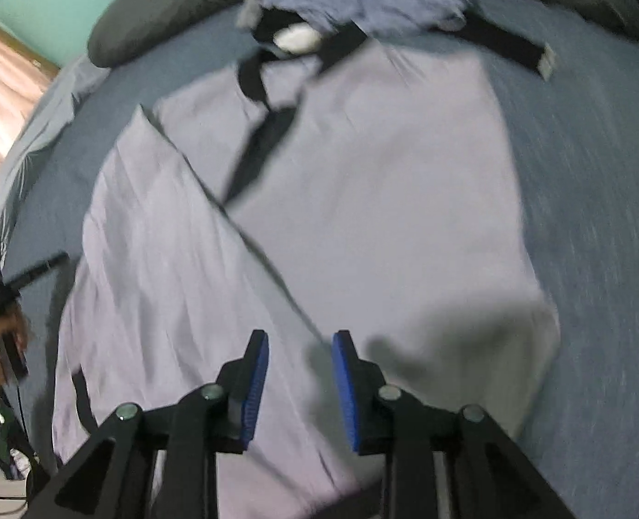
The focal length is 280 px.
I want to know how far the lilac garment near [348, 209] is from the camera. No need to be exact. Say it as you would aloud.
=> One hundred ninety-eight millimetres
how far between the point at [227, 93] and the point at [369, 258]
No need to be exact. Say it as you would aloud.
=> Two hundred ninety-four millimetres
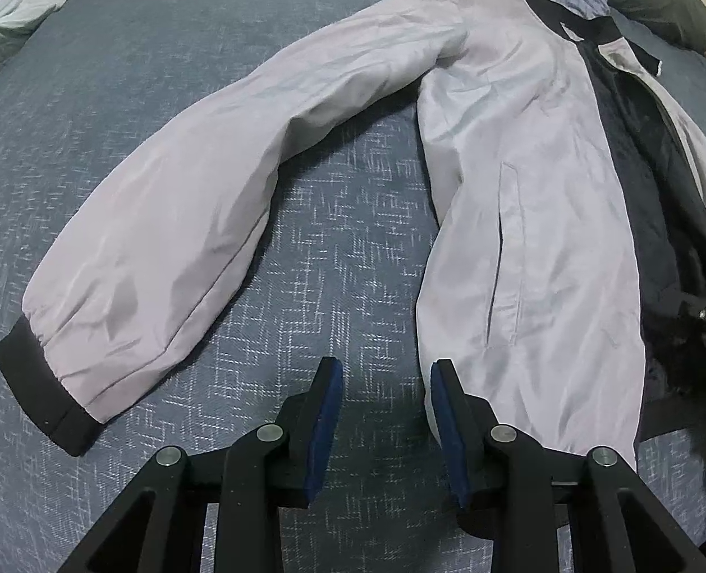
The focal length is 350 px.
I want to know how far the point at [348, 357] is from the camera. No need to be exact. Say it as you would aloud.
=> One hundred eighty-eight millimetres
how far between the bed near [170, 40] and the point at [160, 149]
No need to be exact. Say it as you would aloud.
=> Two hundred thirty millimetres
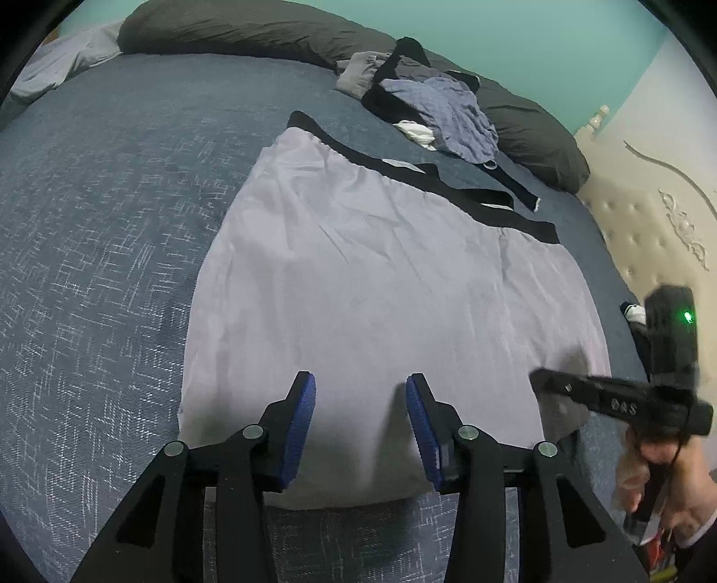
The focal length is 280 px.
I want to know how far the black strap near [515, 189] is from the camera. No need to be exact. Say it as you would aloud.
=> Five hundred fifty-eight millimetres
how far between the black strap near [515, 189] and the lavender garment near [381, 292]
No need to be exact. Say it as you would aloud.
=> Six hundred three millimetres
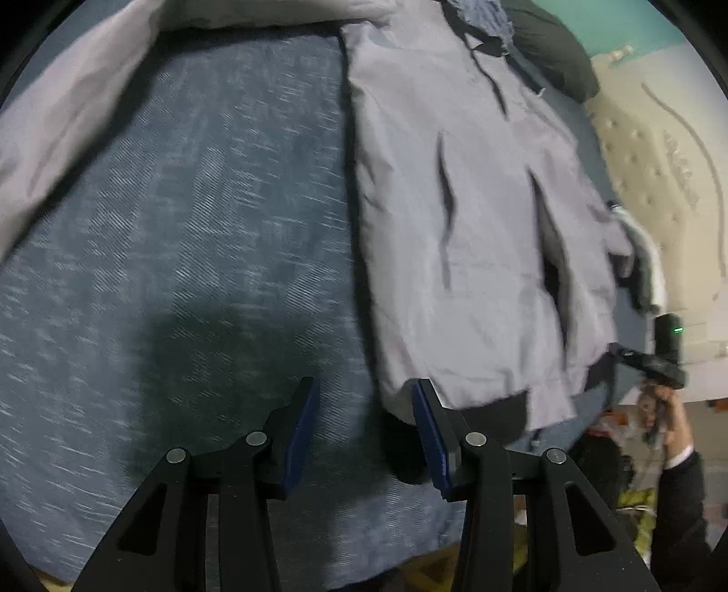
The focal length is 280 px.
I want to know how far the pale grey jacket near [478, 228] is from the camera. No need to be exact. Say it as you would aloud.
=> One hundred ninety-one millimetres
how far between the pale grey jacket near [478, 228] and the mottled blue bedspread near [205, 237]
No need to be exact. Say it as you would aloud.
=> One hundred seventy-eight millimetres
